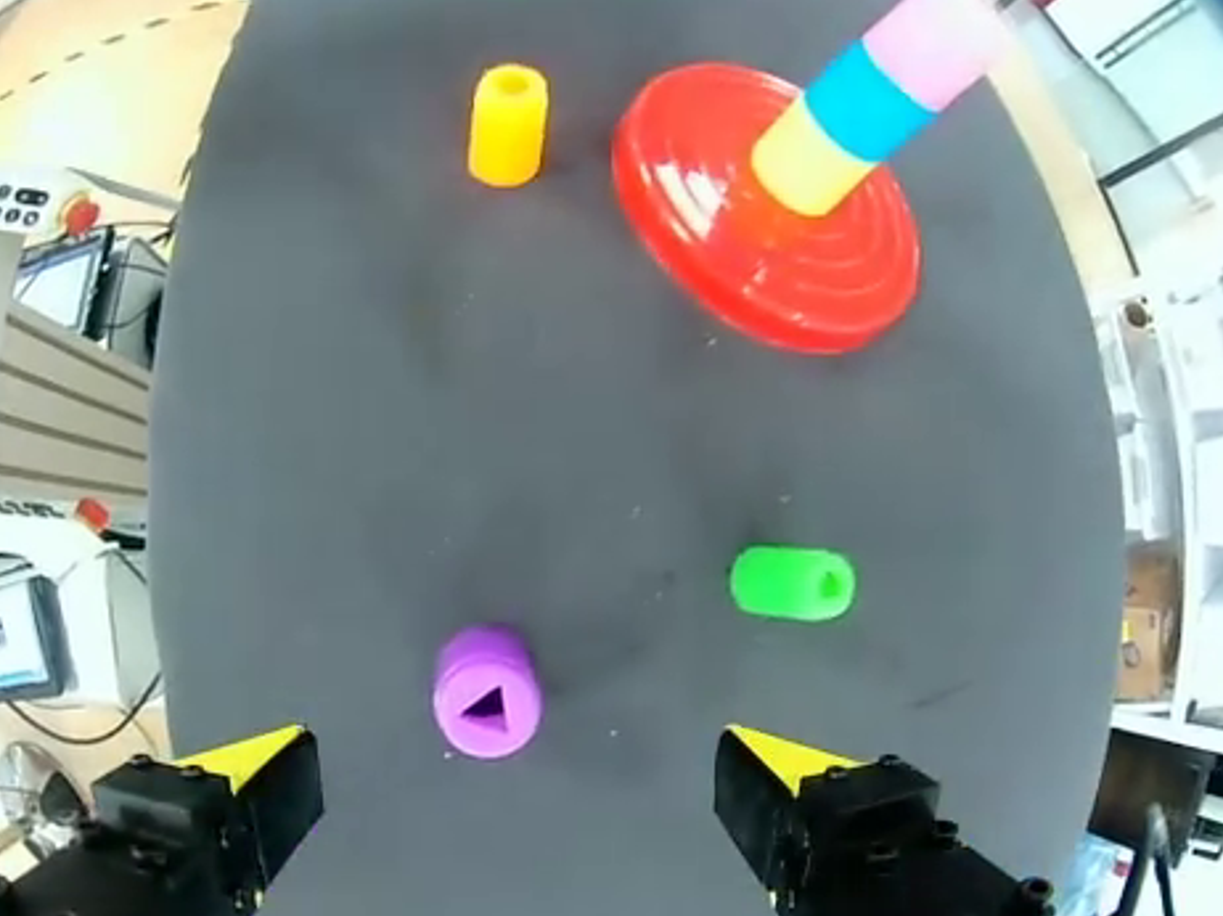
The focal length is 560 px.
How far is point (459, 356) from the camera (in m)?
0.213
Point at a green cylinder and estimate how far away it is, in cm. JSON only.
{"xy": [792, 586], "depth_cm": 18.1}
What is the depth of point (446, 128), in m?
0.212
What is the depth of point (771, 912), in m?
0.229
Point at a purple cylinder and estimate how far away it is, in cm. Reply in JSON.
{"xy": [488, 692], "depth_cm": 16.5}
